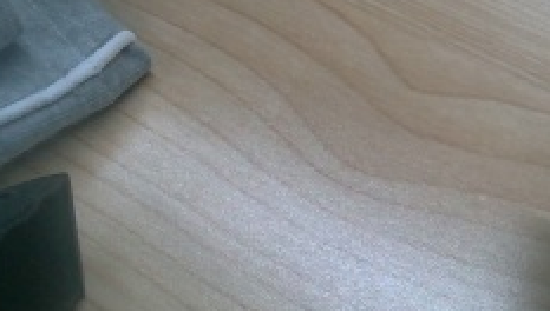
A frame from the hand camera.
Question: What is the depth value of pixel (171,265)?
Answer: It's 9.8 cm away.

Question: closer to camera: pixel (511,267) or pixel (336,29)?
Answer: I'd say pixel (511,267).

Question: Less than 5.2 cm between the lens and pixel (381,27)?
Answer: no

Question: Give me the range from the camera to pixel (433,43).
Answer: I'd say 12.1 cm.

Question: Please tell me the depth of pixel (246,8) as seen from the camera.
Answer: The depth is 12.7 cm.

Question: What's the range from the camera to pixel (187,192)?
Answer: It's 10.5 cm away.

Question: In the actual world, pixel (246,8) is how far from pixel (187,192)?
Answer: Approximately 5.0 cm.

